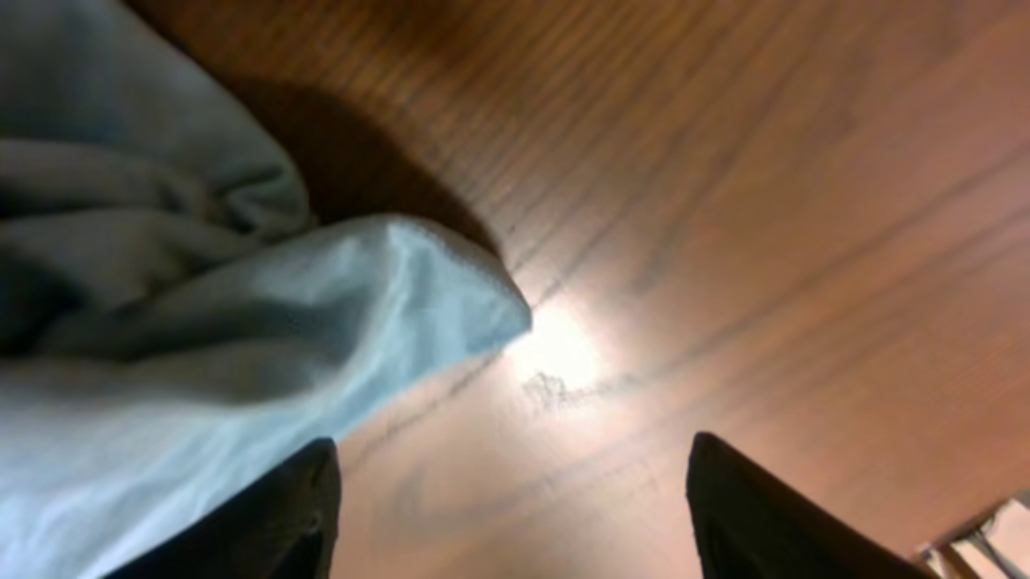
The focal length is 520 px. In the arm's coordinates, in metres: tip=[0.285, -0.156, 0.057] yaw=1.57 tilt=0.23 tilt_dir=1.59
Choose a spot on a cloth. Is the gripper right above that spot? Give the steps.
Cloth: pixel (216, 330)
Spot straight below the gripper: (459, 317)
Offset right in the picture ≈ -0.064 m
Offset up in the picture ≈ 0.003 m
Picture right, in the arm's axes = (cos(yaw), sin(yaw)) = (cos(1.57), sin(1.57)) = (0.001, 1.000)
Picture up, in the arm's axes = (-sin(yaw), cos(yaw)) = (-1.000, 0.001)
Move = offset right × picture right + offset up × picture up = -0.064 × (0.001, 1.000) + 0.003 × (-1.000, 0.001) = (-0.003, -0.064) m
Target = tip + move = (0.285, -0.156) + (-0.003, -0.064) = (0.282, -0.220) m
Distance to move = √((-0.003)² + (-0.064)²) = 0.064 m
Lined up (within 0.02 m)? 0.064 ≥ 0.02, so no
